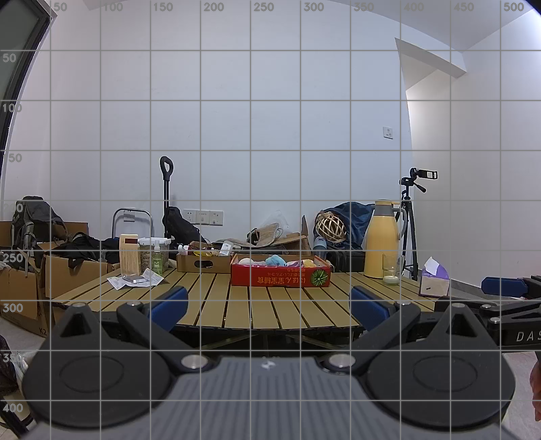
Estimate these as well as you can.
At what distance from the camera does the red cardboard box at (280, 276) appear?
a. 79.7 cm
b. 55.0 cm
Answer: a. 79.7 cm
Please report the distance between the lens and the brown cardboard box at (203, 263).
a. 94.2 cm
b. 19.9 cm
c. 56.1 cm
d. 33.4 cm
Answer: a. 94.2 cm
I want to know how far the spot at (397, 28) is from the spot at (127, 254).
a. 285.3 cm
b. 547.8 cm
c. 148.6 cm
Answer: a. 285.3 cm
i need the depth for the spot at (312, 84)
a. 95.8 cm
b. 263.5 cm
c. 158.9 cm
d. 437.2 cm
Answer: c. 158.9 cm
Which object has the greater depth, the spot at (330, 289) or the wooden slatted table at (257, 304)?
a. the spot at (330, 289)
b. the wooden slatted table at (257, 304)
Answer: a. the spot at (330, 289)
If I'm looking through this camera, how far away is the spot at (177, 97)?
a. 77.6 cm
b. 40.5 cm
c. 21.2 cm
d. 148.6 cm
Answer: d. 148.6 cm
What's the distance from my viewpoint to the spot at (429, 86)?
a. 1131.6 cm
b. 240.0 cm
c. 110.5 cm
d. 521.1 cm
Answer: b. 240.0 cm
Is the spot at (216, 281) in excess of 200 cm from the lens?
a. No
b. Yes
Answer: a. No
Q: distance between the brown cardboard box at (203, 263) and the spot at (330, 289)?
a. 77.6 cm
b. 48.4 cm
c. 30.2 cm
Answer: b. 48.4 cm
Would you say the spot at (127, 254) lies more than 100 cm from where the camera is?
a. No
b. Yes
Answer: a. No
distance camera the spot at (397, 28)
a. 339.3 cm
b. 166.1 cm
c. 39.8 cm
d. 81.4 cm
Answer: b. 166.1 cm
